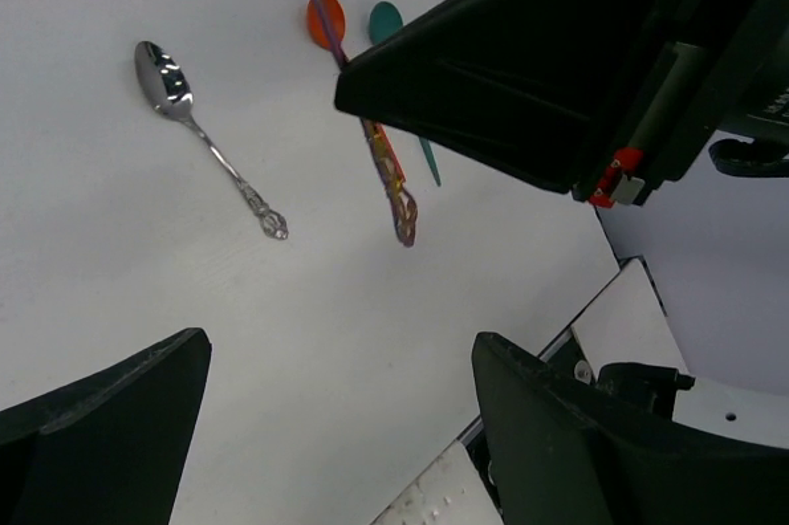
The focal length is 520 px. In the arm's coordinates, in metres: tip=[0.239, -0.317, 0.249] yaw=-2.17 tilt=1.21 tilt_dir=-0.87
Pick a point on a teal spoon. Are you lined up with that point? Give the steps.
Teal spoon: at (386, 21)
Going straight down, the gripper lands at: (150, 377)
Offset right in the image ≈ 0.167 m
Offset up in the image ≈ 0.325 m
Image right, in the arm's axes = (cos(yaw), sin(yaw)) = (cos(-2.17), sin(-2.17)) = (-0.564, -0.826)
Image up, in the arm's axes = (-sin(yaw), cos(yaw)) = (0.826, -0.564)
Move = offset right * image right + offset up * image up = 0.167 * (-0.564, -0.826) + 0.325 * (0.826, -0.564) = (0.174, -0.321) m
New position = tip + move = (0.239, -0.317) + (0.174, -0.321) = (0.413, -0.638) m
Distance to move = sqrt(0.174^2 + (-0.321)^2) = 0.365 m
Lined up (within 0.02 m)? 0.365 >= 0.02, so no
